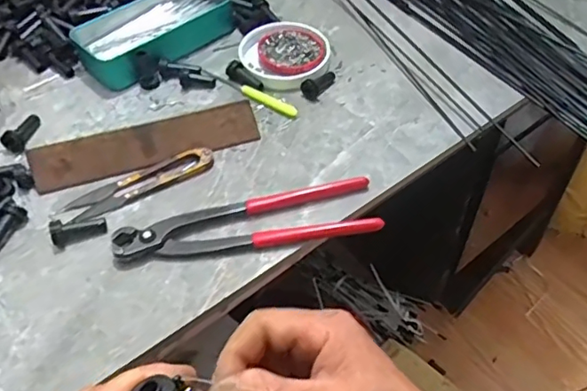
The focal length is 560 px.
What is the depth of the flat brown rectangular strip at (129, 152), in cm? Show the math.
Edges: (32, 173), (254, 117)
Physical span ≈ 19.2 cm
Apparent span = sqrt((254 - 32)^2 + (173 - 117)^2) = 229 px
Depth = focal length * physical span / apparent span = 560 * 19.2 / 229 = 47.0 cm
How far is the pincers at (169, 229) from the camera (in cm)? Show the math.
Edges: (113, 257), (380, 218)
Physical span ≈ 20.8 cm
Apparent span = sqrt((380 - 113)^2 + (257 - 218)^2) = 270 px
Depth = focal length * physical span / apparent span = 560 * 20.8 / 270 = 43.1 cm
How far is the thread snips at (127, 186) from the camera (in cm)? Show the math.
Edges: (60, 212), (209, 149)
Physical span ≈ 13.2 cm
Apparent span = sqrt((209 - 60)^2 + (212 - 149)^2) = 162 px
Depth = focal length * physical span / apparent span = 560 * 13.2 / 162 = 45.6 cm
